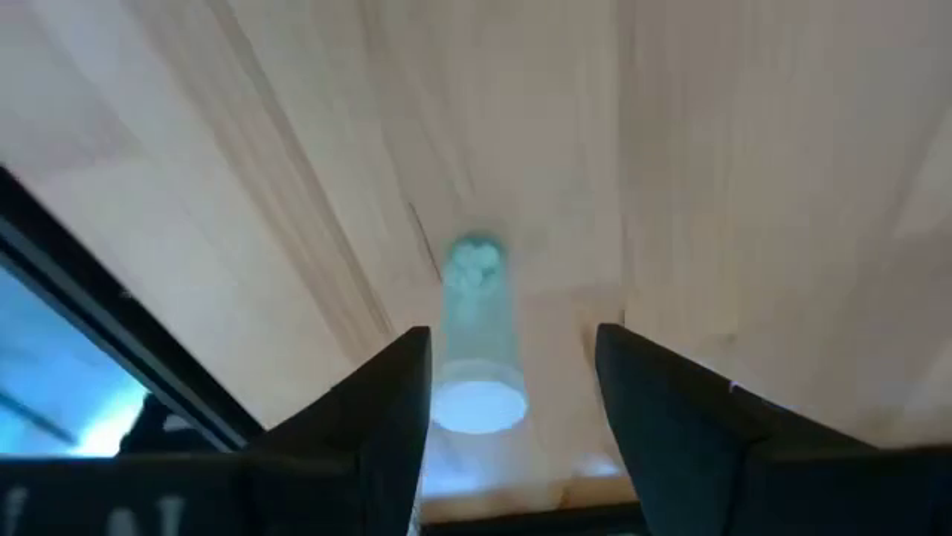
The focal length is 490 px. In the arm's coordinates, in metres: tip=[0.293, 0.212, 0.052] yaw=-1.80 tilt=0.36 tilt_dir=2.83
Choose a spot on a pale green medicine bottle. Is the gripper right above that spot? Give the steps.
Pale green medicine bottle: pixel (476, 335)
Going straight down, the gripper lands at: (515, 195)
Offset right in the image ≈ -0.011 m
Offset up in the image ≈ -0.019 m
Image right, in the arm's axes = (cos(yaw), sin(yaw)) = (cos(-1.80), sin(-1.80)) = (-0.227, -0.974)
Image up, in the arm's axes = (-sin(yaw), cos(yaw)) = (0.974, -0.227)
Move = offset right × image right + offset up × image up = -0.011 × (-0.227, -0.974) + (-0.019) × (0.974, -0.227) = (-0.016, 0.015) m
New position = tip + move = (0.293, 0.212) + (-0.016, 0.015) = (0.277, 0.227) m
Distance to move = √((-0.016)² + 0.015²) = 0.022 m
Lined up (within 0.02 m)? 0.022 ≥ 0.02, so no
